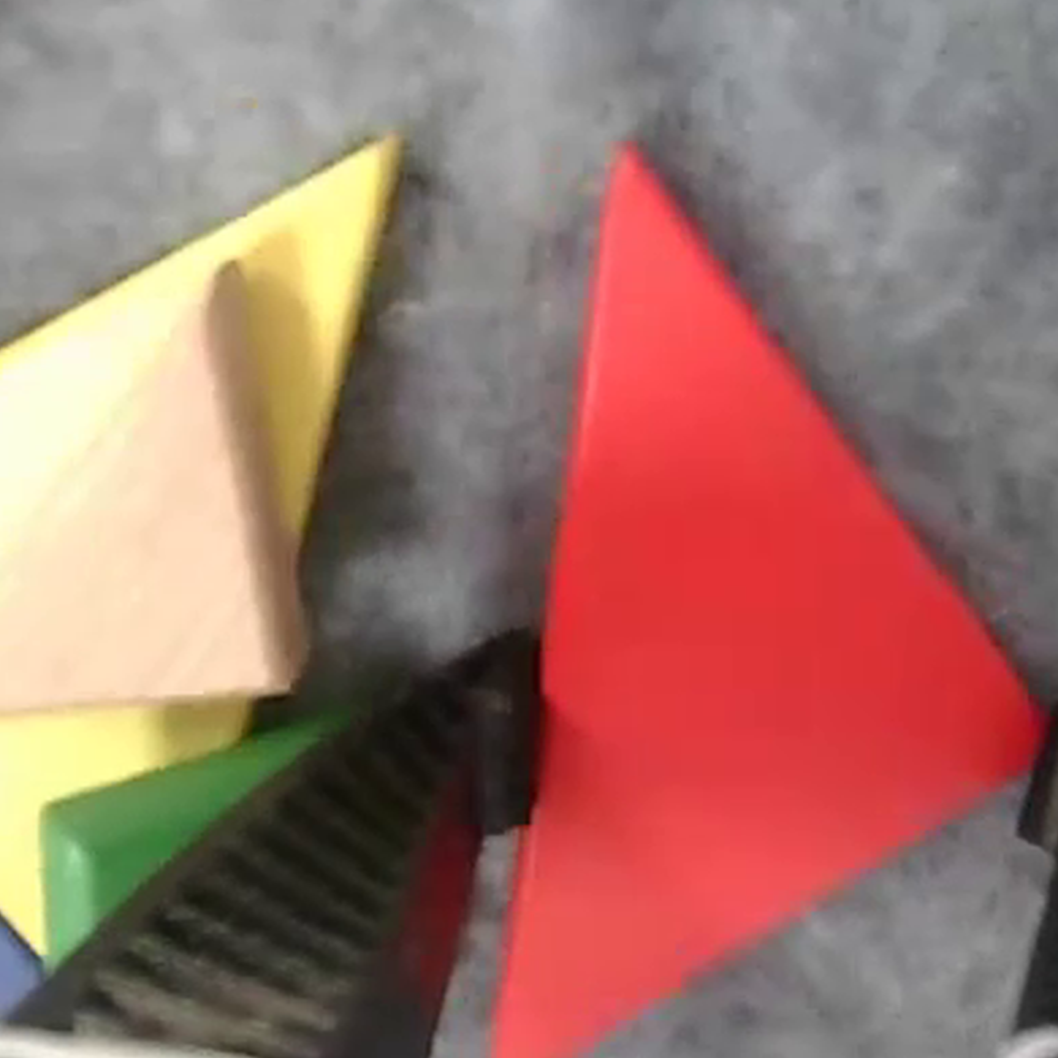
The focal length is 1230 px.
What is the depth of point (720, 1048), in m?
0.13
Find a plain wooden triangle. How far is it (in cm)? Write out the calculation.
Position in the image: (145, 587)
Edge pixels: (54, 486), (299, 665)
Size in the image = sqrt((299 - 54)**2 + (665 - 486)**2) = 303 px
Actual size ~ 2.5 cm
Depth = focal length * actual size / size in the image = 1230 * 2.5 / 303 = 10.1 cm
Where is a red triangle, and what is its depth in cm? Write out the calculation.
Position in the image: (777, 695)
Edge pixels: (549, 620), (1015, 678)
Size in the image = sqrt((1015 - 549)**2 + (678 - 620)**2) = 470 px
Actual size ~ 4.3 cm
Depth = focal length * actual size / size in the image = 1230 * 4.3 / 470 = 11.3 cm
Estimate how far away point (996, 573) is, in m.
0.11
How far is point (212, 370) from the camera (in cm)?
9.7
